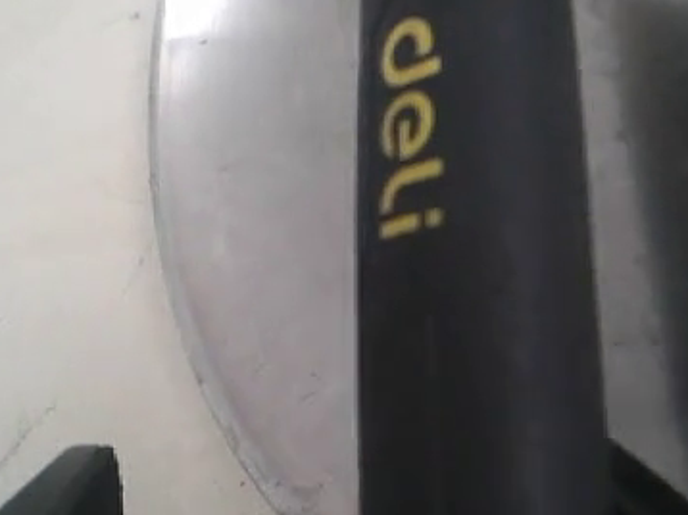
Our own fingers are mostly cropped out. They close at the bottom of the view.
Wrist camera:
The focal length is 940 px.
fingers to the black handle how far
I need it in m. Tell me briefly.

0.041 m from the fingertips.

